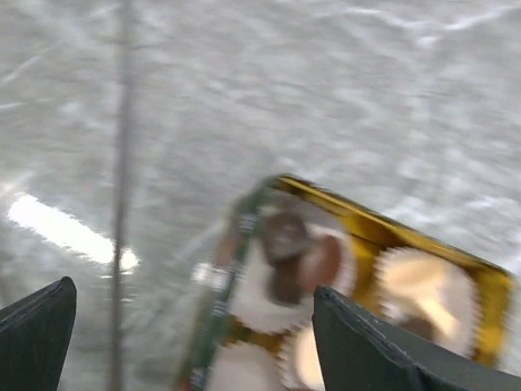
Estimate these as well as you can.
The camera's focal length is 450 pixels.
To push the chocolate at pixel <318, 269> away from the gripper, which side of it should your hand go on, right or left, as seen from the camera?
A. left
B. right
A.
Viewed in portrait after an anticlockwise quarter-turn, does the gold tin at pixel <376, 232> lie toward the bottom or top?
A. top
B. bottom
A.
